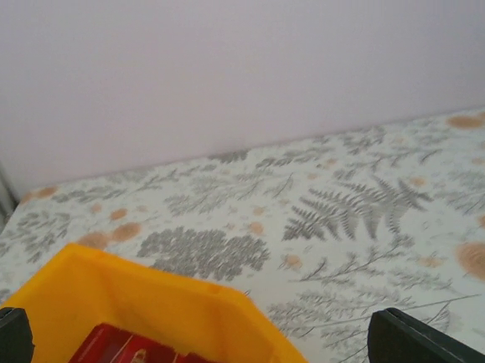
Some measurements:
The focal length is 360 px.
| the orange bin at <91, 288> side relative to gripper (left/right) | Left. |
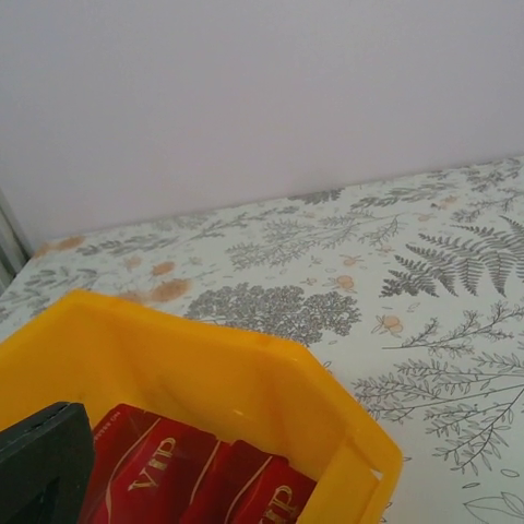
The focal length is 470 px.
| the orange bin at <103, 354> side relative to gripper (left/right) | Left. |
